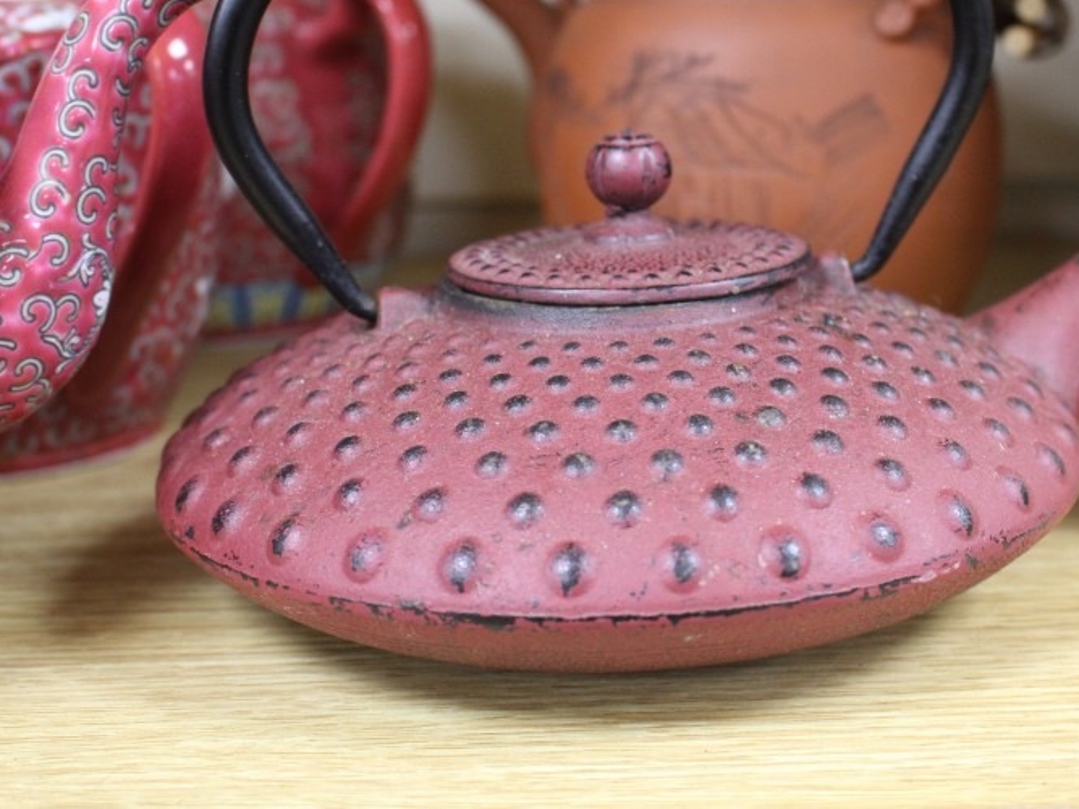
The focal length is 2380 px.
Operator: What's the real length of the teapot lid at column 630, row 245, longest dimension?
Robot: 66 millimetres.
